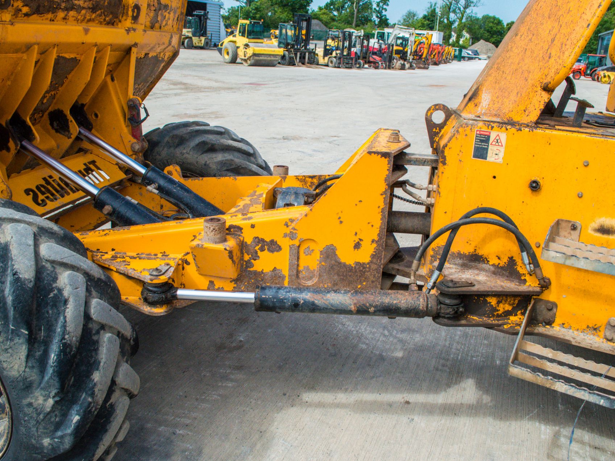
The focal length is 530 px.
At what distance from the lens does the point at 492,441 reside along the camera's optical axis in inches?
95.9

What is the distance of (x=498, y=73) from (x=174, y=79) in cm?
1668

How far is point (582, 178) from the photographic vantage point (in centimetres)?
206

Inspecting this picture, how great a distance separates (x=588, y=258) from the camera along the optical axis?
2006mm

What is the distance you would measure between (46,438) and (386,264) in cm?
157

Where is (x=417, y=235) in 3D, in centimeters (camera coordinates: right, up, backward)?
(106, -5, -507)

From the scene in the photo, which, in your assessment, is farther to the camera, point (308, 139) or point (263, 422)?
point (308, 139)

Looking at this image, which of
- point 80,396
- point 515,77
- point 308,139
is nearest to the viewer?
point 80,396

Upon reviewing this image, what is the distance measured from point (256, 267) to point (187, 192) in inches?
32.8

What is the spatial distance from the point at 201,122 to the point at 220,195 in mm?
940

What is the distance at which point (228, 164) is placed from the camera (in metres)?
3.99

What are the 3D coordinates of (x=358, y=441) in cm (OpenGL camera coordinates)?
(23, -96, -241)

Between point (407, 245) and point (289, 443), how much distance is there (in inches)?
104

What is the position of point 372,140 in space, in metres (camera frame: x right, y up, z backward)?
(0.33, 0.46, -2.70)

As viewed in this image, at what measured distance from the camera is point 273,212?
2551 millimetres

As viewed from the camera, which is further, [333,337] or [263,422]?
[333,337]

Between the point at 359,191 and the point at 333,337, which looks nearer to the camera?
the point at 359,191

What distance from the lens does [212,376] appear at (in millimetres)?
2837

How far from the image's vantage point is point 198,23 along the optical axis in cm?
3851

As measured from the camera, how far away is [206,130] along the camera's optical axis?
163 inches

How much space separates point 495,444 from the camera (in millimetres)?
2422

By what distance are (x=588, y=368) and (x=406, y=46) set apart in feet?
132

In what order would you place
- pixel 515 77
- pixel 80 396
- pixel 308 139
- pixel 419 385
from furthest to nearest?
pixel 308 139 > pixel 419 385 > pixel 515 77 > pixel 80 396
